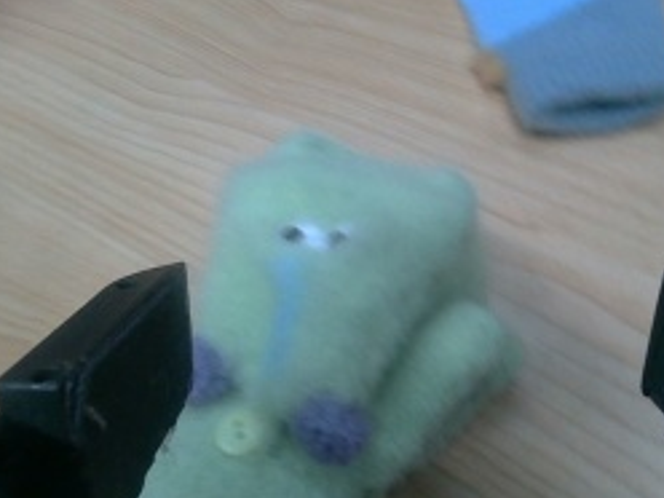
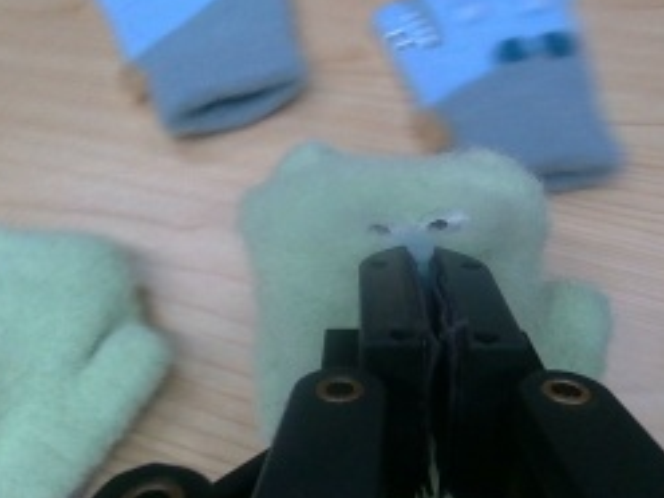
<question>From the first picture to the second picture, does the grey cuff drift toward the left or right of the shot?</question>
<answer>left</answer>
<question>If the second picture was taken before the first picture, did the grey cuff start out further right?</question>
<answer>no</answer>
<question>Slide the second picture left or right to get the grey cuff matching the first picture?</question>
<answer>right</answer>
